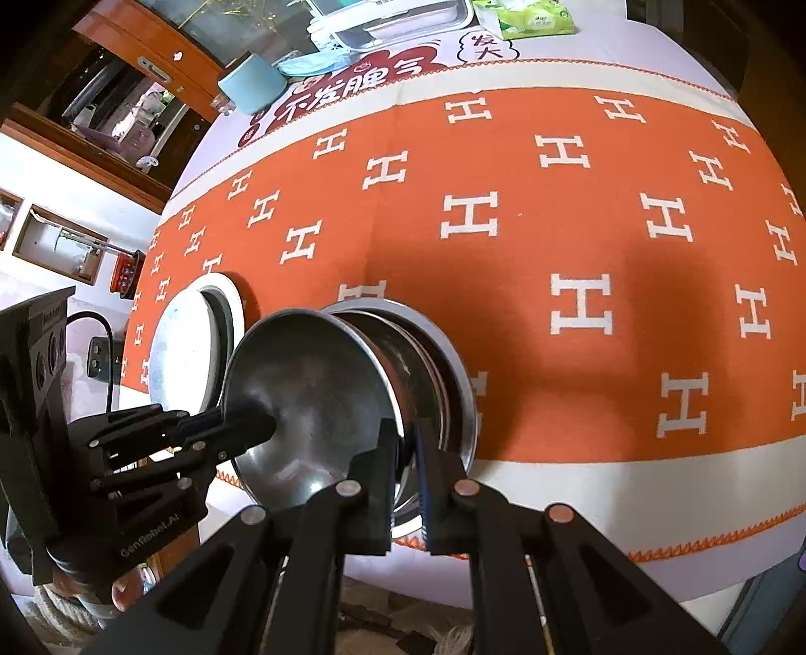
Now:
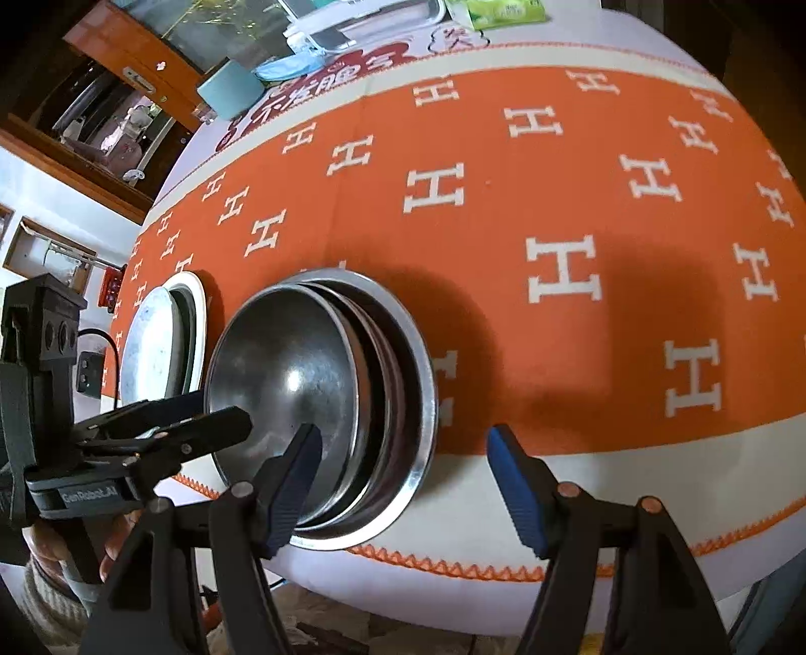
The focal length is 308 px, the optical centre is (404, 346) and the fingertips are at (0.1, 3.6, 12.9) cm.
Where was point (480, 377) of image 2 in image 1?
[506, 396]
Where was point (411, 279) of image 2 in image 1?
[448, 305]
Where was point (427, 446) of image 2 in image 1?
[468, 452]
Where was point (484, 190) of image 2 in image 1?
[516, 222]
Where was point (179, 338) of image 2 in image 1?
[216, 341]
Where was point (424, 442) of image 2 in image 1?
[466, 448]
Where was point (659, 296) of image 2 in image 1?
[662, 332]
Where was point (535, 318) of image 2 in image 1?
[555, 348]
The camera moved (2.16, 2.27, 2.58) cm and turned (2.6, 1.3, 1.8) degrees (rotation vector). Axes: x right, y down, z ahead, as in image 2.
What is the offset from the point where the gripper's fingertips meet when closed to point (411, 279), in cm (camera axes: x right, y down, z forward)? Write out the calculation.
In image 1: (448, 305)
Lens distortion: small
Without the rotation = (448, 305) rotated by (-2.6, -1.3, -1.8) degrees = (440, 318)
Disparity in y = 318 - 279 = 39 px
Pixels from centre = 318 - 346 = -28 px
Depth = (focal length * move down - pixels from centre * move ahead) / disparity = (308 * 2.27 - (-28) * 2.58) / 39 = (699.16 - (-72.24)) / 39 = 771.4 / 39 = 19.8 cm
Right of the camera = (x - centre x) * depth / focal length = (411 - 404) * 19.8 / 308 = 0.4 cm
Down from the camera = (y - centre y) * depth / focal length = (279 - 346) * 19.8 / 308 = -4.3 cm
Offset = (right, down, depth) - fingertips = (0.4, -4.3, 19.8) - (0.1, 3.6, 12.9) = (0.3, -7.9, 6.9) cm
Would the fingertips close on that exact spot? no
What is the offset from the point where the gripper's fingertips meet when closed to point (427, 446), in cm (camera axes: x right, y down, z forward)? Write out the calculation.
In image 1: (468, 452)
Lens distortion: too large to triangulate
Estimated depth: about 12.2 cm
Right of the camera: about 1.0 cm
Down from the camera: about 4.1 cm
Offset = (right, down, depth) - fingertips = (1.0, 4.1, 12.2) - (0.1, 3.6, 12.9) = (0.9, 0.5, -0.7) cm
Would the fingertips close on that exact spot? yes
